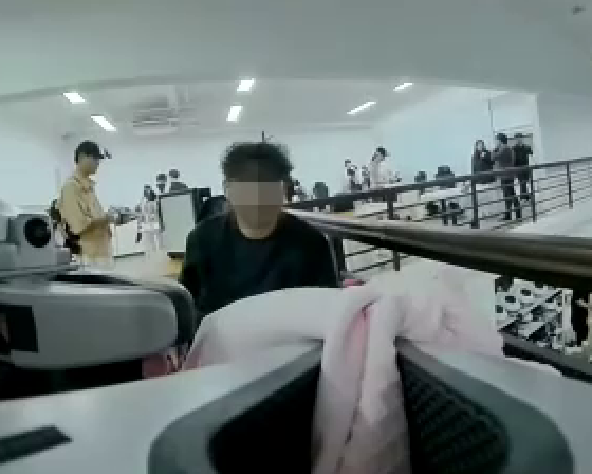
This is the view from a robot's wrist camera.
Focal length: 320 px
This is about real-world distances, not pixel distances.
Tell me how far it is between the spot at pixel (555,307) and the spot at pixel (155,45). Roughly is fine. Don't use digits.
five hundred eighty-nine centimetres

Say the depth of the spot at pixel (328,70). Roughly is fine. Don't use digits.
two hundred sixty-eight centimetres

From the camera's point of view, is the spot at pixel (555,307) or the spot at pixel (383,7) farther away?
the spot at pixel (555,307)

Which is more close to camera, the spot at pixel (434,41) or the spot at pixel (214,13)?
the spot at pixel (214,13)

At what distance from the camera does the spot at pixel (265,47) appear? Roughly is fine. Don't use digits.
two hundred forty-seven centimetres

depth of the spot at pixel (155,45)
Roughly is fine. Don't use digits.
two hundred twenty-four centimetres

